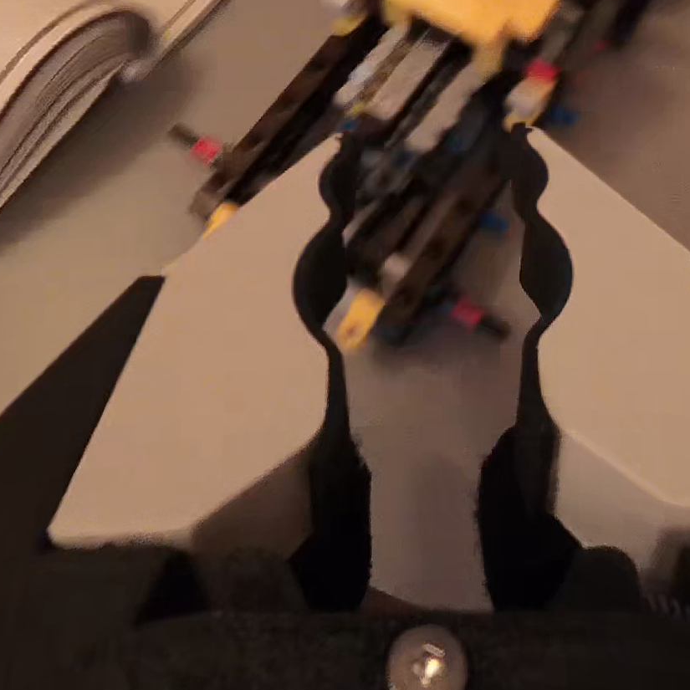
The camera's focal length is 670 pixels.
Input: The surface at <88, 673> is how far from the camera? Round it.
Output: 6cm
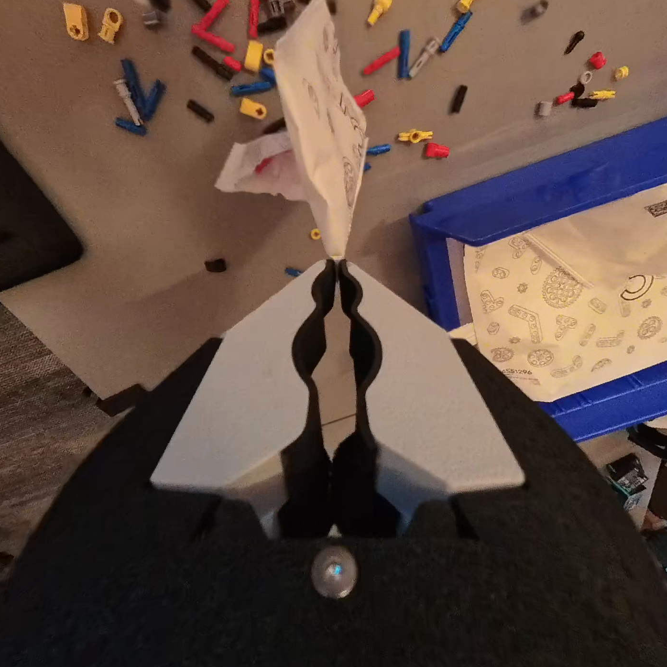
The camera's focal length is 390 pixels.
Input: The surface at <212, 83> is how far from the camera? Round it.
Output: 22cm
